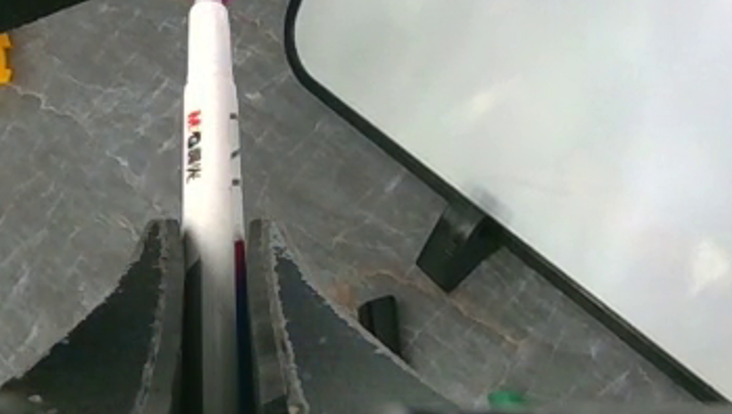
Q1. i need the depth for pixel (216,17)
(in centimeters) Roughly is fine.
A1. 17 cm

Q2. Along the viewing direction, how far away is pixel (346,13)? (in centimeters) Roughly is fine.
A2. 34 cm

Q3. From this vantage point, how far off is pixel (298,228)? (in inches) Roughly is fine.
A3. 14 in

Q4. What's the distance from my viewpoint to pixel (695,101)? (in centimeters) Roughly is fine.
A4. 27 cm

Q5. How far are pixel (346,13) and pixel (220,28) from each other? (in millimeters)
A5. 177 mm

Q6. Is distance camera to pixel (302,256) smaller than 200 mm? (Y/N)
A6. N

